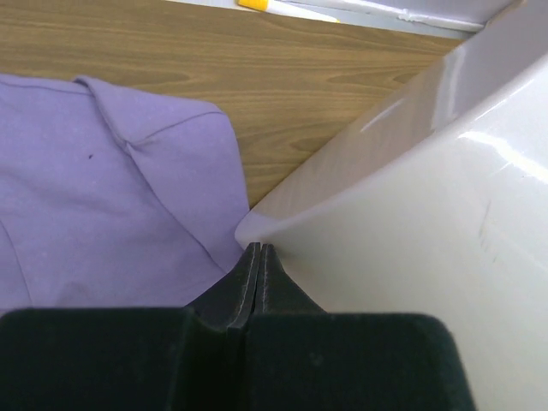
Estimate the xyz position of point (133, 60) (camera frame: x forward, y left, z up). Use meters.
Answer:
(0.274, 0.118, 0.123)

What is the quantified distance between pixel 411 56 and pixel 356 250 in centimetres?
38.4

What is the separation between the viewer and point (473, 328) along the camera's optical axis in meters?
0.13

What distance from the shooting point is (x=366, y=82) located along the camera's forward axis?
0.38 m

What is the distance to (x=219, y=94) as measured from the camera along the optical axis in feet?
0.99

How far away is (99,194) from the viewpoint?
217 mm

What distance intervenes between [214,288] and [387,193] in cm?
6.8

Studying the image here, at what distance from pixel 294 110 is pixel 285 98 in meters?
0.01

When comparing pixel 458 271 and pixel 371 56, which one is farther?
pixel 371 56

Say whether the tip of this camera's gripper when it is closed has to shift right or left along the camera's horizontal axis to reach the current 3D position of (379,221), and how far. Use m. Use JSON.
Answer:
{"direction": "right", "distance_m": 0.045}

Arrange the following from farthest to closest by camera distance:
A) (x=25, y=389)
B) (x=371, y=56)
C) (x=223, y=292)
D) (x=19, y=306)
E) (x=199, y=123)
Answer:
(x=371, y=56) → (x=199, y=123) → (x=19, y=306) → (x=223, y=292) → (x=25, y=389)

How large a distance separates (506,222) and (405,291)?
4.6 cm

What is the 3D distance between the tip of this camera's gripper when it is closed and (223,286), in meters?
0.05

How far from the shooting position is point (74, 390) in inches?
1.16

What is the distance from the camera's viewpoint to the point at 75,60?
0.26 meters

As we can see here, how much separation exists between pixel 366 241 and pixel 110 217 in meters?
0.17

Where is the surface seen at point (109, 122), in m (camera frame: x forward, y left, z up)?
(0.218, 0.110, 0.057)

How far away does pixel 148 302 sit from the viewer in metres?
0.23

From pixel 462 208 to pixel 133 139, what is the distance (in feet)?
0.64

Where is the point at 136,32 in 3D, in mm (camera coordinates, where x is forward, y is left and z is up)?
(278, 117, 148)

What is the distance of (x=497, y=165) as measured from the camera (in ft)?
0.34

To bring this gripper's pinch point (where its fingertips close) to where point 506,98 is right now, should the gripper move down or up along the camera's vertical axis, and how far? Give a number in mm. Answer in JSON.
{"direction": "up", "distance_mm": 50}

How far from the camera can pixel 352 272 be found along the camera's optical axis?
0.467ft

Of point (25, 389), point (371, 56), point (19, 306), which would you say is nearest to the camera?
point (25, 389)

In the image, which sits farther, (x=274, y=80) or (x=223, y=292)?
(x=274, y=80)

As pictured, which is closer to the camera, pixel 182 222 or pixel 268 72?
pixel 182 222

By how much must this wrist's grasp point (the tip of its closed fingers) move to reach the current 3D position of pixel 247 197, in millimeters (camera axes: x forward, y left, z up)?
(120, 16, 29)
